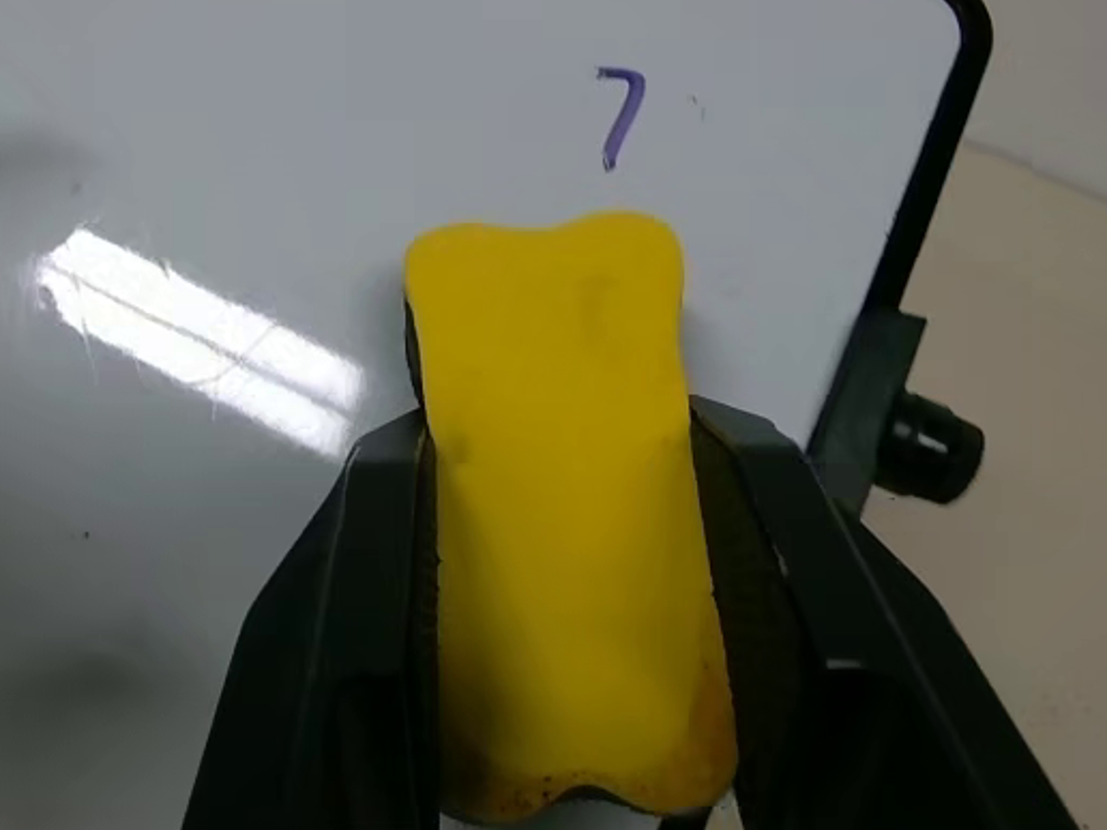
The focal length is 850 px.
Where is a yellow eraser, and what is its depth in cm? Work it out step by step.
Location: (558, 492)
Edges: (549, 228), (592, 788)
Size in pixels = sqrt((592 - 549)^2 + (788 - 228)^2) = 562 px
Actual size: about 6.4 cm
Distance = focal length * actual size / size in pixels = 850 * 6.4 / 562 = 9.7 cm
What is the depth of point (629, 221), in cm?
10.9
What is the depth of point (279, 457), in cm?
11.2
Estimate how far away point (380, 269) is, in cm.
12.2
